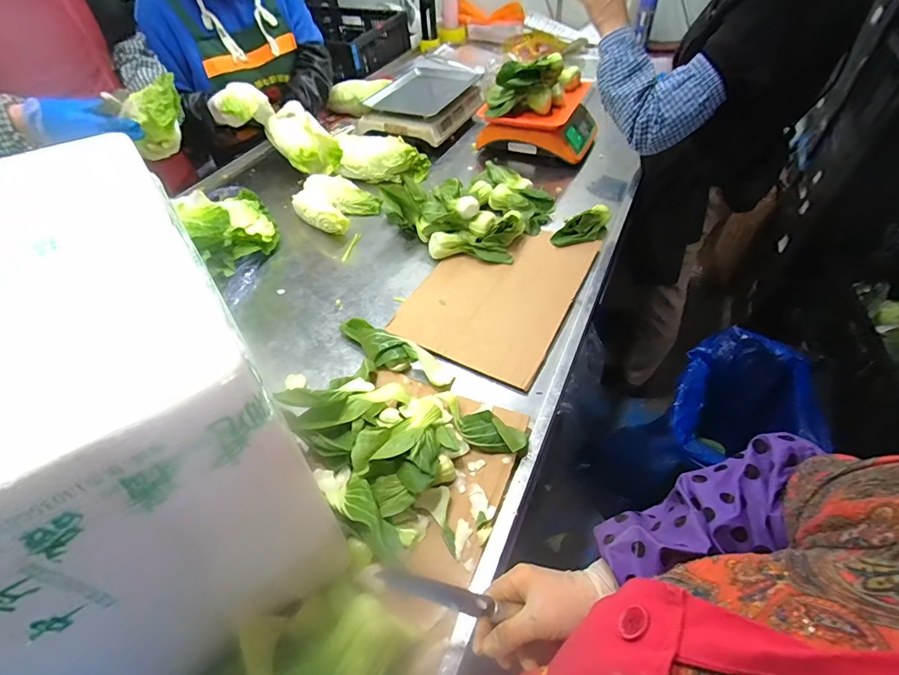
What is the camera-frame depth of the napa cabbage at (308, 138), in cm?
110.7
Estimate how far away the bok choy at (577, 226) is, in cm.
91.4
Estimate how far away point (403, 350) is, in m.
0.70
